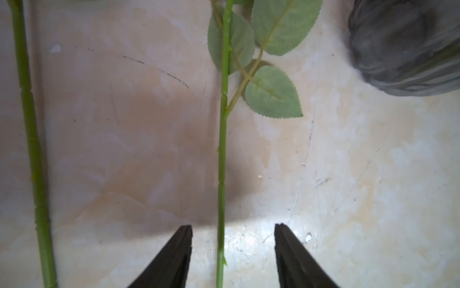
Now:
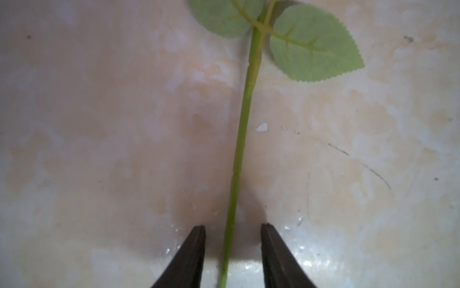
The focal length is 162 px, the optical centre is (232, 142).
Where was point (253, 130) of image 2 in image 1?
[46, 53]
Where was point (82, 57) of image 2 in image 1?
out of view
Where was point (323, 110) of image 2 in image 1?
[111, 28]
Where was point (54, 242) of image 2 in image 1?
out of view
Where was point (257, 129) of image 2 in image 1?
[51, 51]
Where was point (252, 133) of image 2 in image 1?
[46, 56]
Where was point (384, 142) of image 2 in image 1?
[174, 49]
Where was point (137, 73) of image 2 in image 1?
out of view
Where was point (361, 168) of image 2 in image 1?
[158, 73]
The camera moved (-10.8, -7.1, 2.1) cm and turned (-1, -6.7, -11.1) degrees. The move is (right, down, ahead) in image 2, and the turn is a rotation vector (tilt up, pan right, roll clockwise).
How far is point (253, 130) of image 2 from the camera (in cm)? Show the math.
Same point in image 1: (46, 53)
Lens distortion: small, but non-square pixels can throw off triangulation
Depth ≈ 9.6 cm
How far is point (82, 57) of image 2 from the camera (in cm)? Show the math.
Same point in image 1: out of view, so can't triangulate
Depth ≈ 9.2 cm
